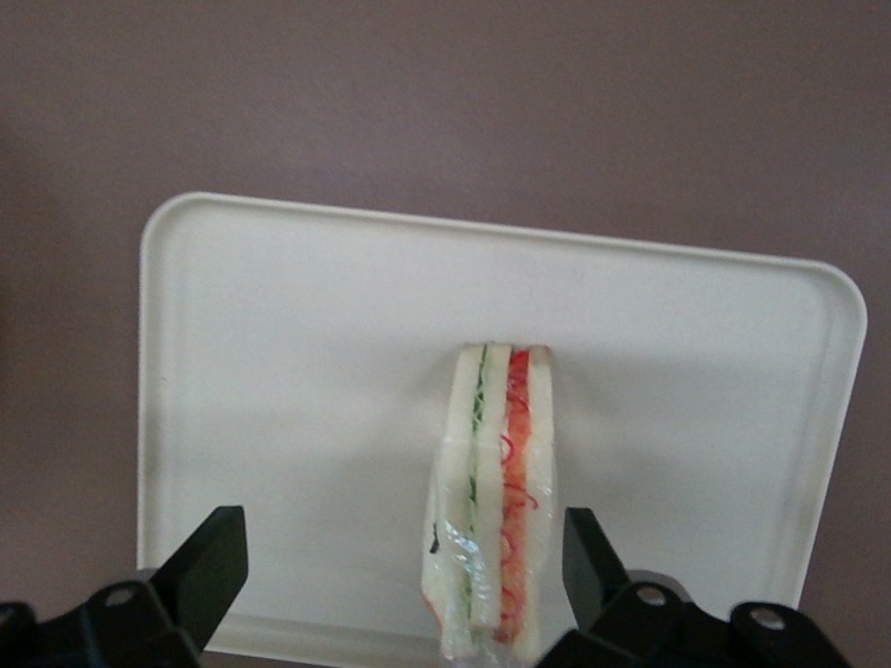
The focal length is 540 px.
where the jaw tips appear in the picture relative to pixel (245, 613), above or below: Above.
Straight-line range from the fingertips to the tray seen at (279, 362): 6 in.
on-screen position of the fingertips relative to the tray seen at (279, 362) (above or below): Below.
